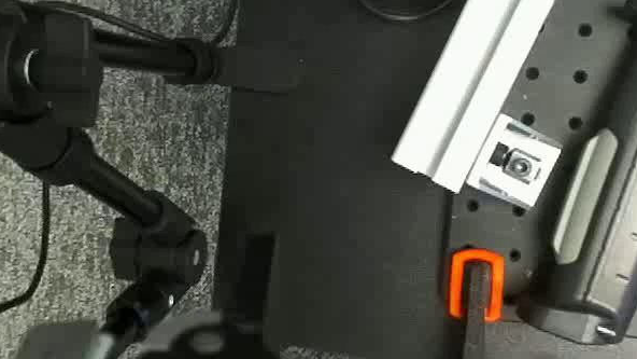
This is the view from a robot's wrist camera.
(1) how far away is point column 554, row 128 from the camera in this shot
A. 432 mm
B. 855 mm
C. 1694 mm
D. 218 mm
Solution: A. 432 mm
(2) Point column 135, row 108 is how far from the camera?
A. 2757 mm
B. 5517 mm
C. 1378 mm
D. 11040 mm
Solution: C. 1378 mm
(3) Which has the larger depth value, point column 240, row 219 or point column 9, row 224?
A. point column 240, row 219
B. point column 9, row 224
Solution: B. point column 9, row 224
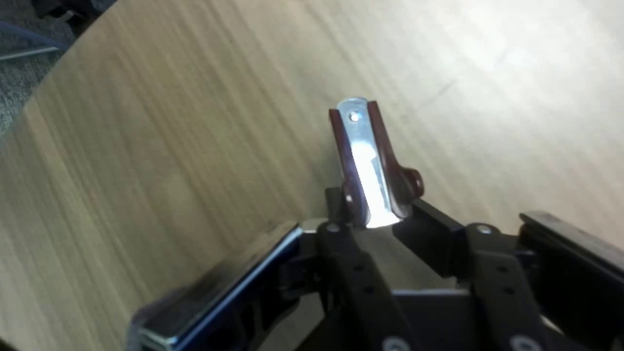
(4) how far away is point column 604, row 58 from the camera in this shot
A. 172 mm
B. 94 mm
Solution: A. 172 mm
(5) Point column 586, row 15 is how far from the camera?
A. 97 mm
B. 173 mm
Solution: B. 173 mm
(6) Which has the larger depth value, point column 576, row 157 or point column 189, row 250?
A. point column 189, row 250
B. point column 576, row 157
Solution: A. point column 189, row 250
